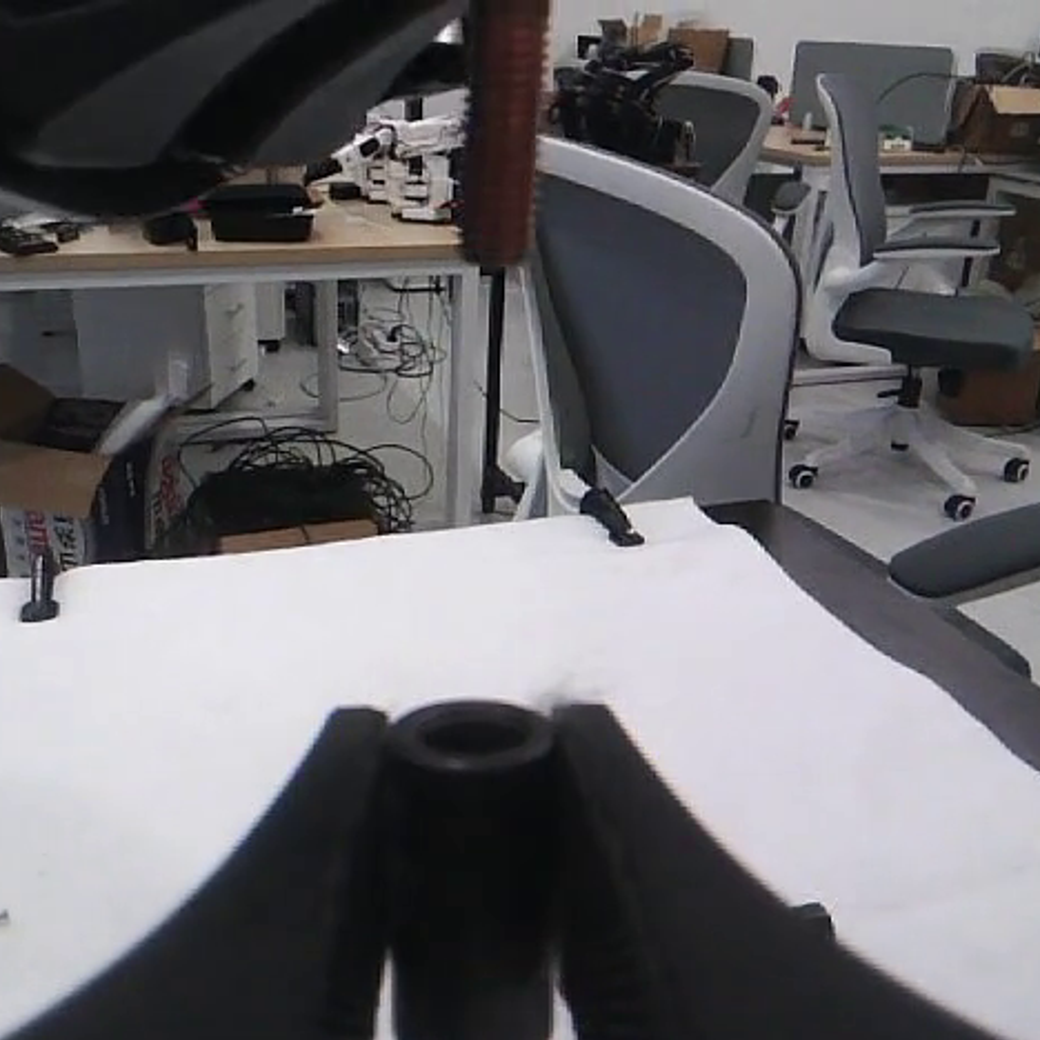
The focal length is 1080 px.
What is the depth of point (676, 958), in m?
0.071
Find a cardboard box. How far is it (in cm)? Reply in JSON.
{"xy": [1001, 121], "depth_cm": 341.3}
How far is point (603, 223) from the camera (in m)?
1.103
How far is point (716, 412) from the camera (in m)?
1.006
